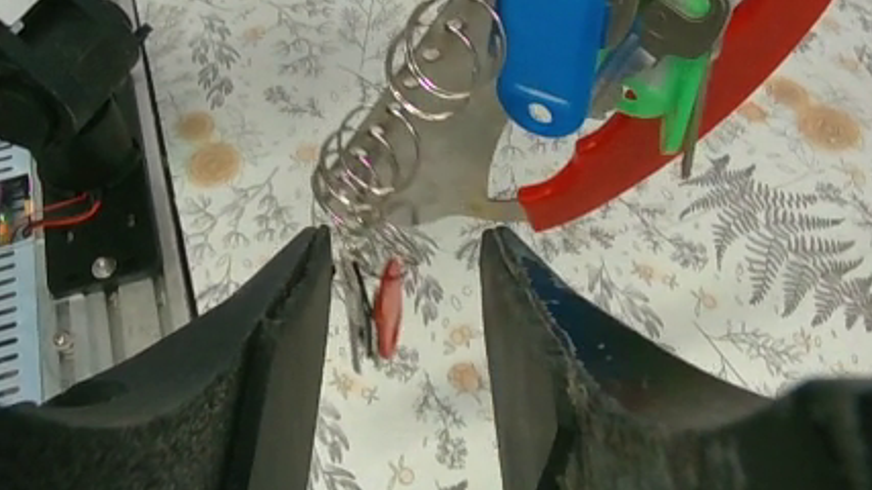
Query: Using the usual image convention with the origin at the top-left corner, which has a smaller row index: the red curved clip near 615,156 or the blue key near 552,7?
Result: The blue key.
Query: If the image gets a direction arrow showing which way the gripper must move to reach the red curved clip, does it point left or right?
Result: Right.
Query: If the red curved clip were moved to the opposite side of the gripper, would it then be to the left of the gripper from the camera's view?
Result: Yes.
